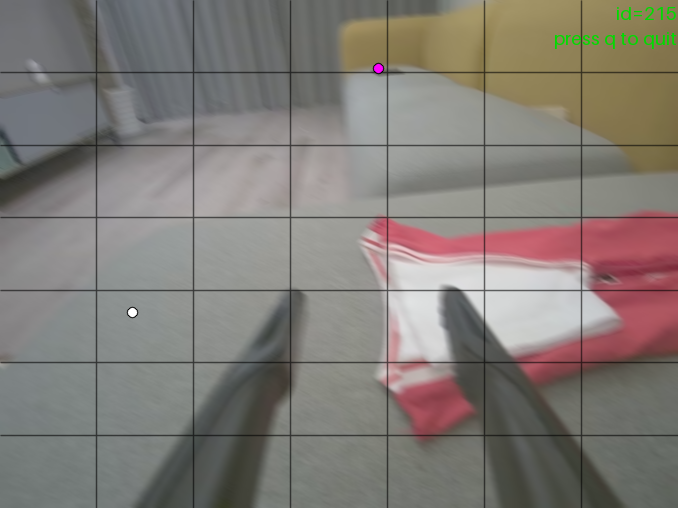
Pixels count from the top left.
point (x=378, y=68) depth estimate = 235.3 centimeters
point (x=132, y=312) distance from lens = 32.2 centimeters
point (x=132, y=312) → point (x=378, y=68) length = 245.8 centimeters
